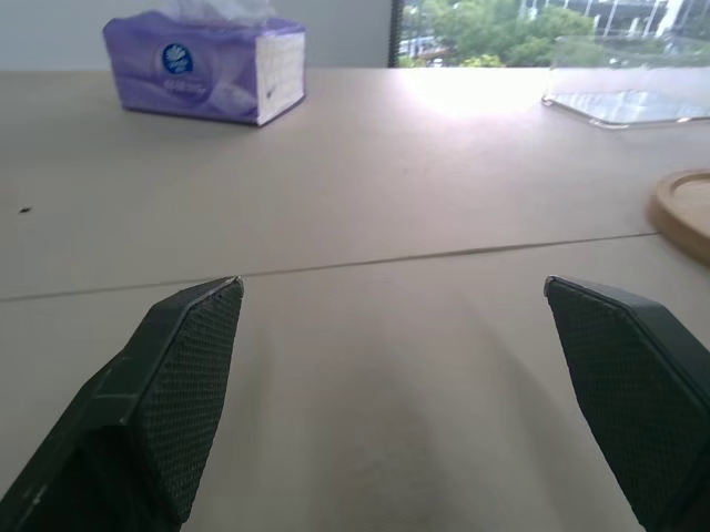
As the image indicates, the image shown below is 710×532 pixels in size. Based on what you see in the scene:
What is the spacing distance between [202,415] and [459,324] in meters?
0.096

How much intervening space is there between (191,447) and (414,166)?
230 mm

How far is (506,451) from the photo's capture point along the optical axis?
109 mm

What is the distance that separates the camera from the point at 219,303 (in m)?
0.090

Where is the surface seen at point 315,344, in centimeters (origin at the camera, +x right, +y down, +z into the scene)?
(-1.2, 2.4, 13.8)

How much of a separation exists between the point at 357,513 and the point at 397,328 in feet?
0.204

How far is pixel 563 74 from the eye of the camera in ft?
1.375

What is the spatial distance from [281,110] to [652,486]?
0.337m

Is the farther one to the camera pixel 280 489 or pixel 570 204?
pixel 570 204

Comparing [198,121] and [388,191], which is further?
[198,121]

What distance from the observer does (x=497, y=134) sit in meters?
0.334

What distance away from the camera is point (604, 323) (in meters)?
0.078

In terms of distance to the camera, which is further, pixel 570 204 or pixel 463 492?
pixel 570 204

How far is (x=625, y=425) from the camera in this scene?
0.235 ft

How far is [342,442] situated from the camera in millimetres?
110

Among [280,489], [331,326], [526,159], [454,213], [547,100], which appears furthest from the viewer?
[547,100]

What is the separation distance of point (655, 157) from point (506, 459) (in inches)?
11.30

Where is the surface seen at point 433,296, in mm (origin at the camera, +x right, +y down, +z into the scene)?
(29, 10, 163)

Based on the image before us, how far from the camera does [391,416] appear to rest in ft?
0.385

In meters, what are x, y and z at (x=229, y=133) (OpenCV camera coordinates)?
(-0.090, -0.096, 0.313)

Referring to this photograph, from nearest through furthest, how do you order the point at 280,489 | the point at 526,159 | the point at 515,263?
the point at 280,489
the point at 515,263
the point at 526,159

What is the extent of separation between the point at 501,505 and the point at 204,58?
30.6 centimetres

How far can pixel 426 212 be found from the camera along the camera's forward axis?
22.1cm
